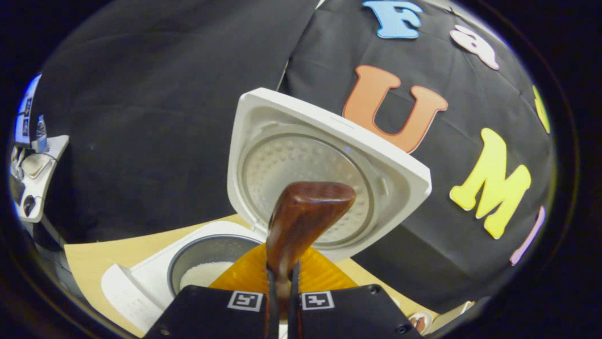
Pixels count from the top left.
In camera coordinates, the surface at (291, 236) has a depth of 8.4 cm.
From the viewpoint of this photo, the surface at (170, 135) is 54.6 cm away.
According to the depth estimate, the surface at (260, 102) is 17.1 cm from the camera.
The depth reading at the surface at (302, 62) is 64.2 cm.
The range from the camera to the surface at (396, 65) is 48.7 cm.
